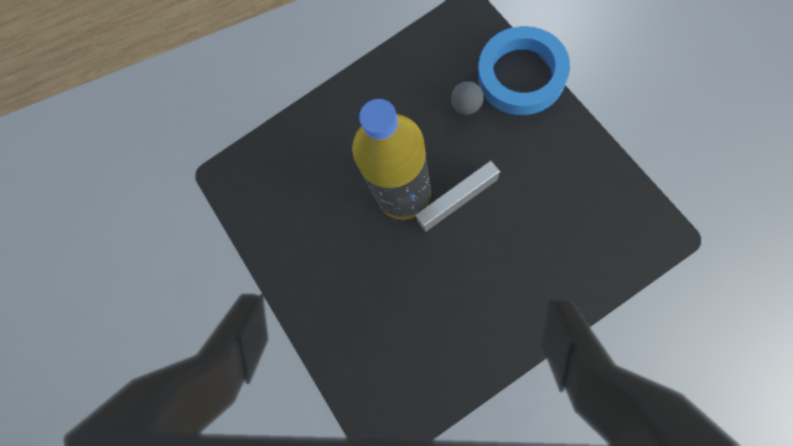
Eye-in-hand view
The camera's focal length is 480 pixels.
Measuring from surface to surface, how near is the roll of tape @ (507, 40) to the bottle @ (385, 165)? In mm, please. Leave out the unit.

127

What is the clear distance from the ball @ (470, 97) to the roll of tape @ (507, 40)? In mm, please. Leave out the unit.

6

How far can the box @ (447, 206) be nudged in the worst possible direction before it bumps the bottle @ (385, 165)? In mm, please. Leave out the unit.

5

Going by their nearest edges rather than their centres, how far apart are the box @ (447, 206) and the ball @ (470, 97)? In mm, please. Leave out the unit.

72

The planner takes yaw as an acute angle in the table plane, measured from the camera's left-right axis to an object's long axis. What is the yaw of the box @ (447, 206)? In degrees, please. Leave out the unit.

35

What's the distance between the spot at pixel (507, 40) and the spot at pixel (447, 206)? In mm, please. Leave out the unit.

231

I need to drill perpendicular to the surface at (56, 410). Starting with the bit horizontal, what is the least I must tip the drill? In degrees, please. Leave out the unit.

90

